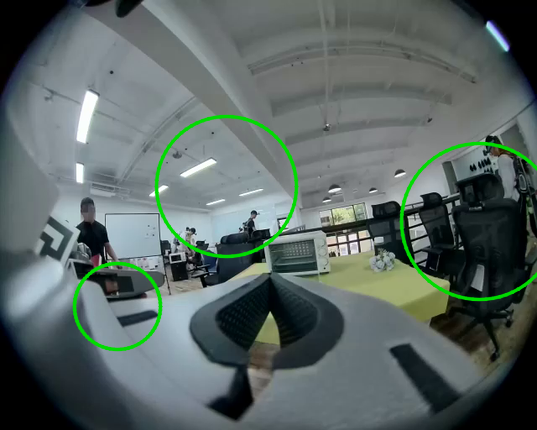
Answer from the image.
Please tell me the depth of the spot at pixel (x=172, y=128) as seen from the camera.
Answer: 227 cm
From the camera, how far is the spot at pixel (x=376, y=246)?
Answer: 74 cm
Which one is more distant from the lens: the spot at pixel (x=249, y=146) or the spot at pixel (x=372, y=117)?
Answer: The spot at pixel (x=372, y=117)
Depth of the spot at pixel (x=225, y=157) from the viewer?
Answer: 391 cm
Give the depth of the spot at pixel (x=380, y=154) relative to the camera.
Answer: 400 cm
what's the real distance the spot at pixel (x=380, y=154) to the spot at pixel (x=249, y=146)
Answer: 566 cm
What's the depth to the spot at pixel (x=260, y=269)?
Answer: 110 cm
